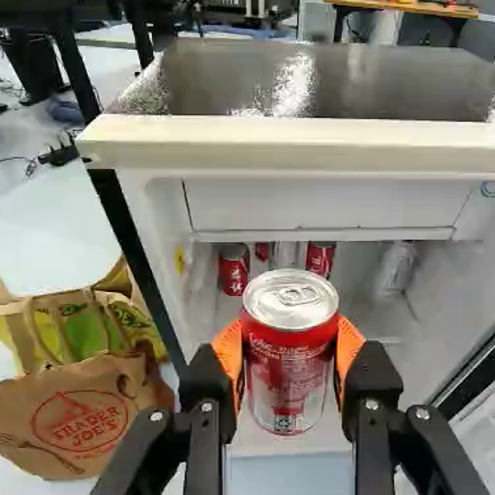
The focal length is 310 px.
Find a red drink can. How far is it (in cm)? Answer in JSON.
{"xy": [290, 312], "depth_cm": 16.1}
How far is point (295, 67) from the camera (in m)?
0.38
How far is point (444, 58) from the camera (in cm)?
45.8
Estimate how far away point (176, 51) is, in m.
0.42
